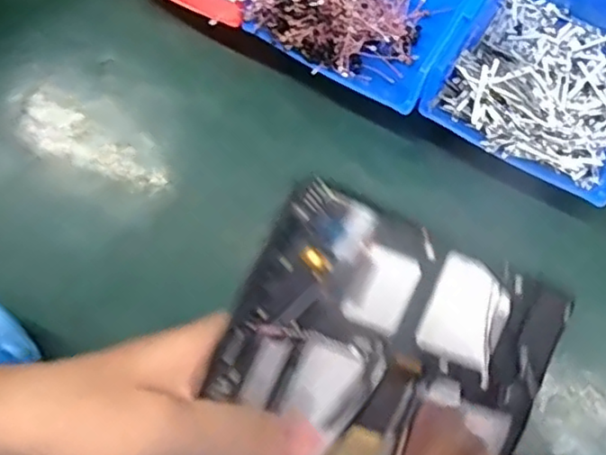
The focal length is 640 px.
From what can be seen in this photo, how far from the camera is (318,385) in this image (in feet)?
0.947

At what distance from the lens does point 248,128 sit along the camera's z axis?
1.381ft

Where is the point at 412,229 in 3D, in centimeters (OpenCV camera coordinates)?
(4.9, 0.0, 28.3)

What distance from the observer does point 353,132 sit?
1.338 ft

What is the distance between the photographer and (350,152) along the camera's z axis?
1.344 ft

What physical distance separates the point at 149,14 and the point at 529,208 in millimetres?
284

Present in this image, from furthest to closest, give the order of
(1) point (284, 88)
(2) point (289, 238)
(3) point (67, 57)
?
(3) point (67, 57) → (1) point (284, 88) → (2) point (289, 238)

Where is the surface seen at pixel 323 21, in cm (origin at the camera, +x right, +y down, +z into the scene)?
(1.2, -12.4, 37.6)

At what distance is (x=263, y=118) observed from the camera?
419 millimetres

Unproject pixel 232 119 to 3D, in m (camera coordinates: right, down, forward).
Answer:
(-0.044, -0.071, 0.425)

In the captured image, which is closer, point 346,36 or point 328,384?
point 328,384

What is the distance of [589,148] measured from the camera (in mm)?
357

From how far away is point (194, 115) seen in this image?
1.424 ft

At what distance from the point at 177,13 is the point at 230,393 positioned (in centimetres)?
27.0

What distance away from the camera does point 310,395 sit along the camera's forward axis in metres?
0.289

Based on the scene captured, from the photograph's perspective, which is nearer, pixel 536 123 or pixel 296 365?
pixel 296 365

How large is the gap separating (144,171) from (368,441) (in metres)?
0.227

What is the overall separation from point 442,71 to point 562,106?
0.260 ft

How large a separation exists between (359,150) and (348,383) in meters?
0.165

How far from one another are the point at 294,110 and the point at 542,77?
15.9cm

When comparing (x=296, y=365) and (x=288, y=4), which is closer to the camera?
(x=296, y=365)

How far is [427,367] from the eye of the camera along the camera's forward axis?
0.298 metres

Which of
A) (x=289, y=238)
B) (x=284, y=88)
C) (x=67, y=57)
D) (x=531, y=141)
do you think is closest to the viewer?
(x=289, y=238)
